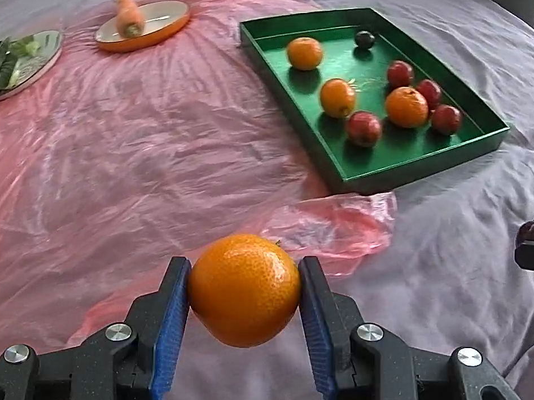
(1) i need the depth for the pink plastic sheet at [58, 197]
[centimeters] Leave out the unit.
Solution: 30.9
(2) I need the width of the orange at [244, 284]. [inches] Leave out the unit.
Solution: 1.4
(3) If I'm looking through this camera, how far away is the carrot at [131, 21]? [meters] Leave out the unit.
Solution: 0.490
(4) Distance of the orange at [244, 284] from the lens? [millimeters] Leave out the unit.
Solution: 100
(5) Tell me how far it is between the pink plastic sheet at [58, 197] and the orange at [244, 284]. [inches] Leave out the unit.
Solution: 10.8
